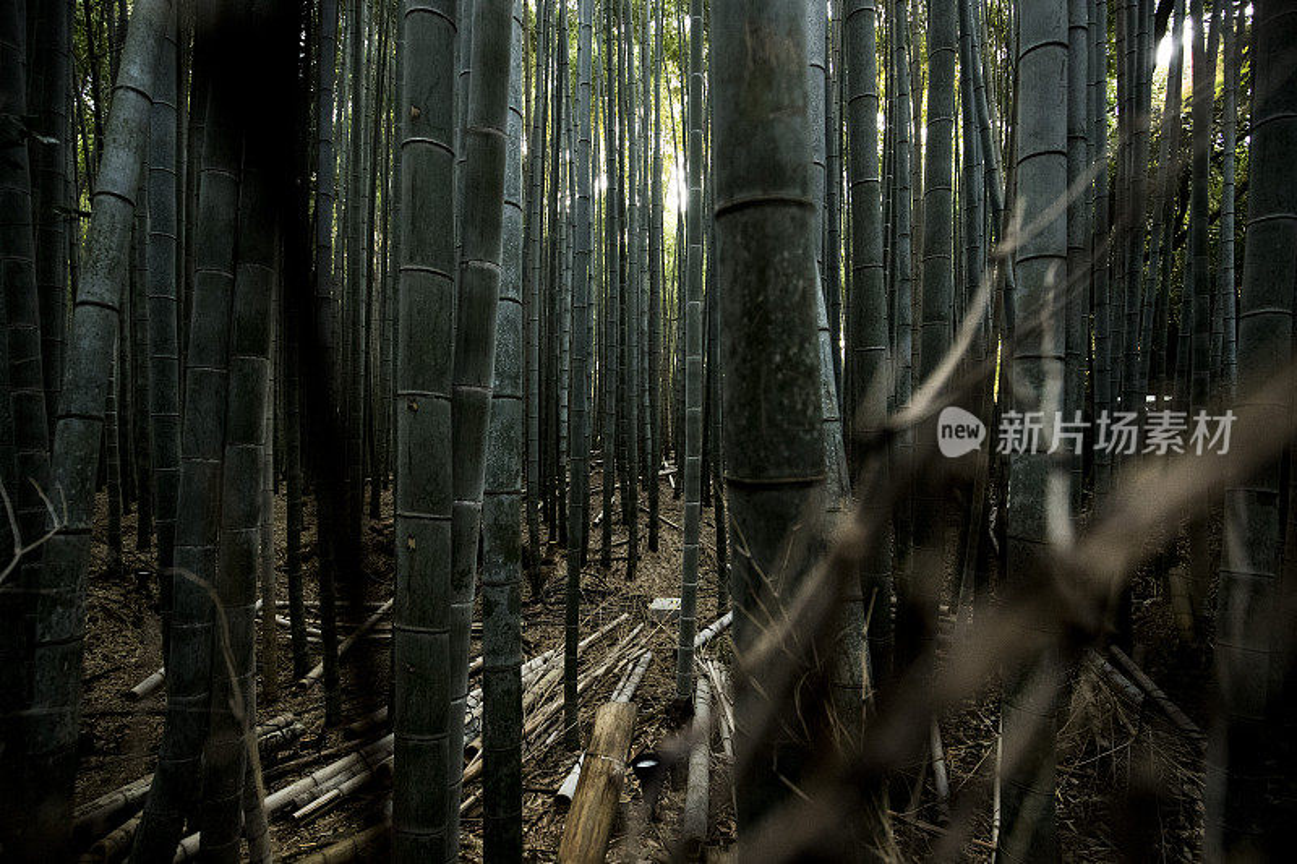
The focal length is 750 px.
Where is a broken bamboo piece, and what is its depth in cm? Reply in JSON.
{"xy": [699, 774], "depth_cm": 222.5}
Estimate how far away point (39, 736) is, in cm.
124.5
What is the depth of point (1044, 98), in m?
1.344
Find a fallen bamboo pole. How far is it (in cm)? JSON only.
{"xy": [138, 790], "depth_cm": 187.2}
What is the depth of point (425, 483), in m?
1.116
